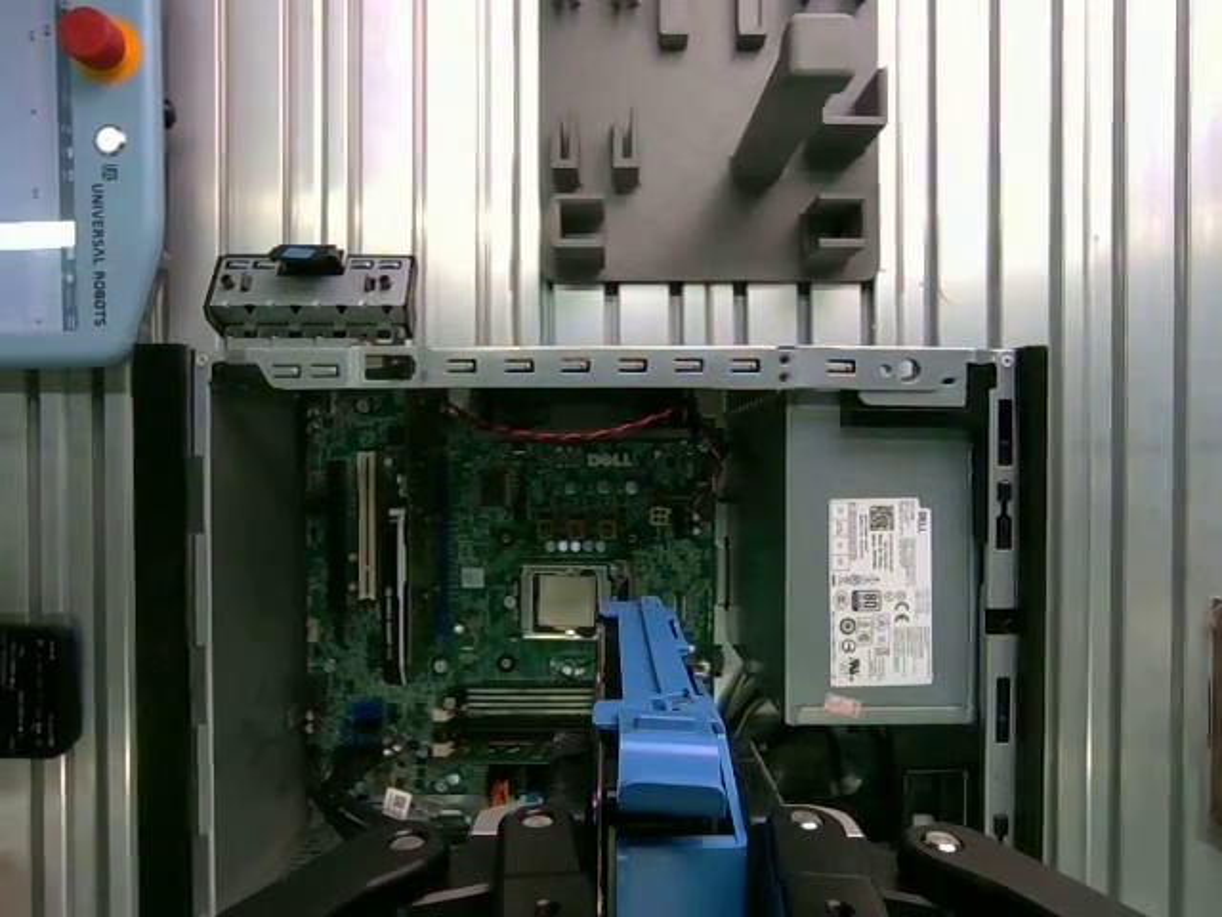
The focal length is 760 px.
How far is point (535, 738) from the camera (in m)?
0.437
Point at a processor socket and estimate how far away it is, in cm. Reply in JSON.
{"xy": [568, 602], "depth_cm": 44.3}
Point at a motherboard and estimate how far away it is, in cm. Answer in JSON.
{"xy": [518, 554], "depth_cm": 44.7}
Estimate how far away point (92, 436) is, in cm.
46.1
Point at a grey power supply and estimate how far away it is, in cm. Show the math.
Location: (879, 575)
Endpoints: (854, 428), (854, 715)
Span in the image = 715 - 428 = 287 px
Physical span ≈ 11.8 cm
Distance = focal length · physical span / span in the image = 760 · 11.8 / 287 = 31.2 cm
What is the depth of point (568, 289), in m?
0.464
